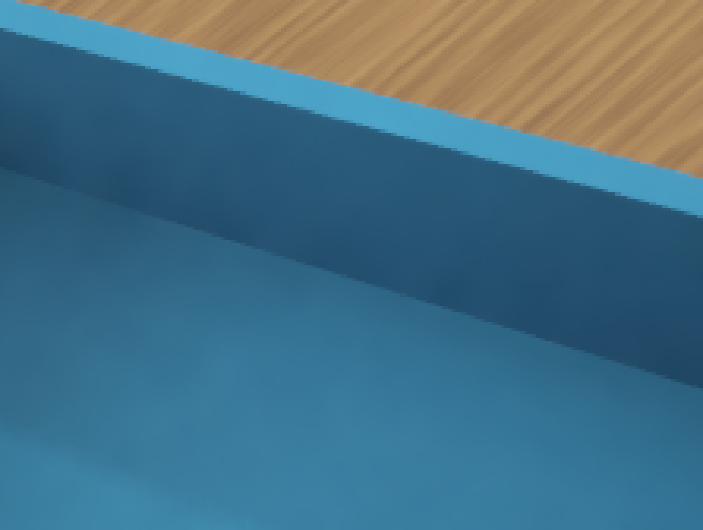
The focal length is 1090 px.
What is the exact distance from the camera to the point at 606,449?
0.12 metres

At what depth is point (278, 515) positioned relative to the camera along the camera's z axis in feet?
0.40

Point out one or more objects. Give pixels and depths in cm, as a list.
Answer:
- tray (178,446): 12.5 cm

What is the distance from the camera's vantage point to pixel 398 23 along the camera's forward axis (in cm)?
15.4

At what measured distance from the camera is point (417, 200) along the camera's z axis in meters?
0.11

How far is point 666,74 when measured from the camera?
0.490ft
